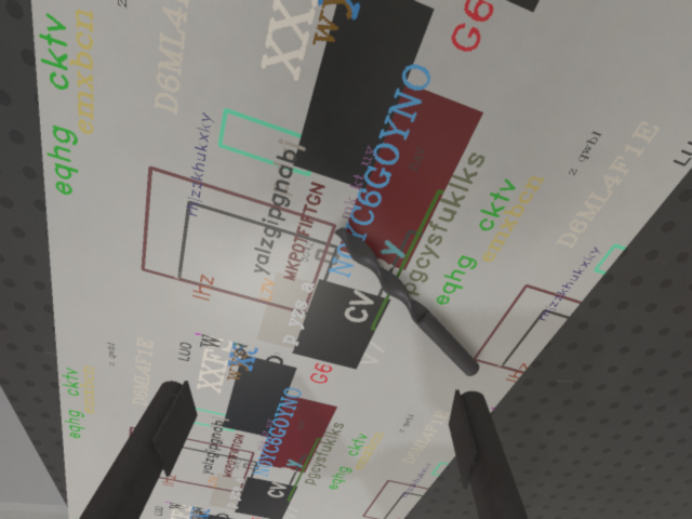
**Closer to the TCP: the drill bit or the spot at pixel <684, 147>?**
The drill bit

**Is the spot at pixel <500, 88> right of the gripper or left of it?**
Right

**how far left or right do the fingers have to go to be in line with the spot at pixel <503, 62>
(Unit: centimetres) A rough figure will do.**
5 centimeters right

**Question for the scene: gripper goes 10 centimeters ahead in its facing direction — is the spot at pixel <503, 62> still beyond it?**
No

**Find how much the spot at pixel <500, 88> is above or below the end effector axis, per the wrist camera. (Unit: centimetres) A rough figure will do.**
8 centimeters up

